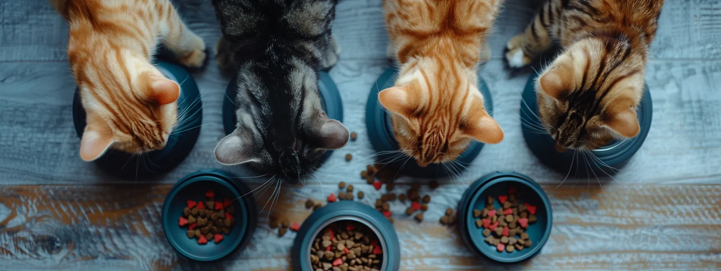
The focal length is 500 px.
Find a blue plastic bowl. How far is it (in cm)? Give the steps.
Location: (174, 142)
Endpoints: (101, 167), (201, 101)
Span in the image = sqrt((201 - 101)^2 + (167 - 101)^2) = 120 px
Actual span ≈ 14.1 cm
Distance = focal length * actual span / span in the image = 500 * 14.1 / 120 = 58.8 cm
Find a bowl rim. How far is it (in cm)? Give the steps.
Location: (474, 198)
Endpoints: (459, 204), (552, 223)
Span in the image = sqrt((552 - 459)^2 + (223 - 204)^2) = 95 px
Actual span ≈ 10.9 cm
Distance = focal length * actual span / span in the image = 500 * 10.9 / 95 = 57.4 cm
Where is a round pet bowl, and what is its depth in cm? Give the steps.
Location: (568, 159)
Endpoints: (523, 133), (640, 146)
Span in the image = sqrt((640 - 523)^2 + (146 - 133)^2) = 118 px
Actual span ≈ 13.9 cm
Distance = focal length * actual span / span in the image = 500 * 13.9 / 118 = 58.9 cm
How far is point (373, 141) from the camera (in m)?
0.605
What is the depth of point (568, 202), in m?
0.616
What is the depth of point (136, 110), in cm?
47.4
